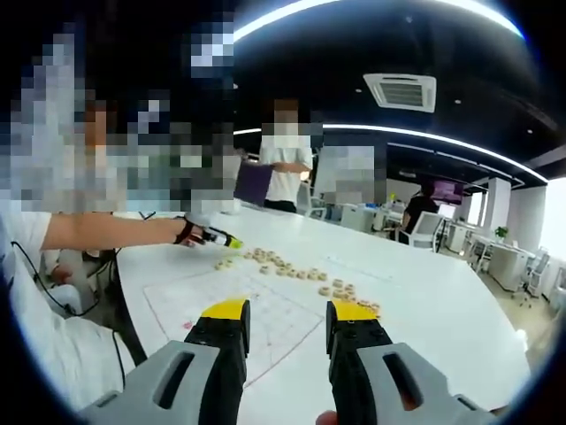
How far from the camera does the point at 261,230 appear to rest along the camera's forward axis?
2.733 feet

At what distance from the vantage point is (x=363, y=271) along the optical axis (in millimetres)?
545

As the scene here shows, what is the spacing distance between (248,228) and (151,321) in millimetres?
634

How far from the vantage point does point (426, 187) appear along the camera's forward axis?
204.5 cm

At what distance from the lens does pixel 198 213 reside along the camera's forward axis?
437mm

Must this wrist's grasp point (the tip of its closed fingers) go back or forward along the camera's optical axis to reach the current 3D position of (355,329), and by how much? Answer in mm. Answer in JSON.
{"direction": "back", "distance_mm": 57}

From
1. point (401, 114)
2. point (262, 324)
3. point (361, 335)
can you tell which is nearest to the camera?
point (361, 335)

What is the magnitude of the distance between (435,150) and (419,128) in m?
1.549

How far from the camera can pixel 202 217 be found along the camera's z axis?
1.457 ft

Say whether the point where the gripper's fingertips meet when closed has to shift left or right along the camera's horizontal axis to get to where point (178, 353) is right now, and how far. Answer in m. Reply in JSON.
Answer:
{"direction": "left", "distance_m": 0.051}

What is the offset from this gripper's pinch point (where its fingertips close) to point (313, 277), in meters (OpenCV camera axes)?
(0.058, 0.114, 0.339)

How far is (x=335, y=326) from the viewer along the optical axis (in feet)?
0.252

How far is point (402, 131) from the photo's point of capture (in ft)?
10.570

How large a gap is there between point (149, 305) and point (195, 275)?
0.148 meters

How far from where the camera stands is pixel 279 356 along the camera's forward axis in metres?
0.210

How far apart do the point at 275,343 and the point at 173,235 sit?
349 millimetres

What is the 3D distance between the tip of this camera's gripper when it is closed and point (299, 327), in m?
0.211

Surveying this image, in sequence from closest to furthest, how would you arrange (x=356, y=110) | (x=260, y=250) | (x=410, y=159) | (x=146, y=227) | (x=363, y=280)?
(x=146, y=227) < (x=363, y=280) < (x=260, y=250) < (x=356, y=110) < (x=410, y=159)

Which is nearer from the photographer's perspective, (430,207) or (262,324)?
(262,324)

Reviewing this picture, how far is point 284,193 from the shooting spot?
4.724 ft

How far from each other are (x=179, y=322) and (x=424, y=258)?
0.967 m

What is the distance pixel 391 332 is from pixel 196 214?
0.516m

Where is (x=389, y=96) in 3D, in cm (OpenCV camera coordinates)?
(142.4, -163.1, 192.7)

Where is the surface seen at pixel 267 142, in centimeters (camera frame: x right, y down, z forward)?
(-16.0, -57.1, 143.6)

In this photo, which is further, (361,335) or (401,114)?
(401,114)

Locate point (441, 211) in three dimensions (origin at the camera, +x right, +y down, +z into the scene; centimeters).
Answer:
(260.0, -3.4, 234.2)

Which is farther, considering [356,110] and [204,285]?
[356,110]
